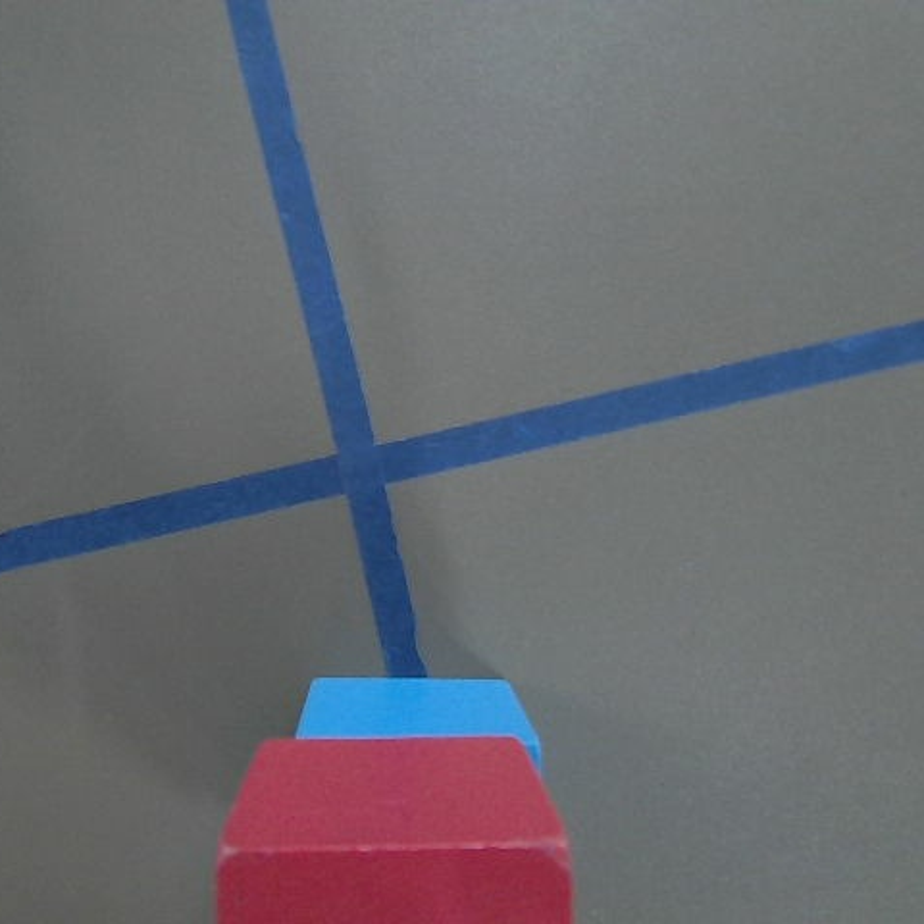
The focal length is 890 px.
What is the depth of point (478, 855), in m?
0.130
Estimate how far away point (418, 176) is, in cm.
22.3
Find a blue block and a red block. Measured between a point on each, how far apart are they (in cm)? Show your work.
Blue block: at (451, 711), depth: about 19.6 cm
Red block: at (403, 828), depth: about 13.5 cm
Offset in the image plane: about 1.3 cm
Depth offset = 19.6 - 13.5 = 6.1 cm
Distance = sqrt(offset in the image plane^2 + depth offset^2) = sqrt(1.3^2 + 6.1^2) = 6.2 cm
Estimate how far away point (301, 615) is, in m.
0.226
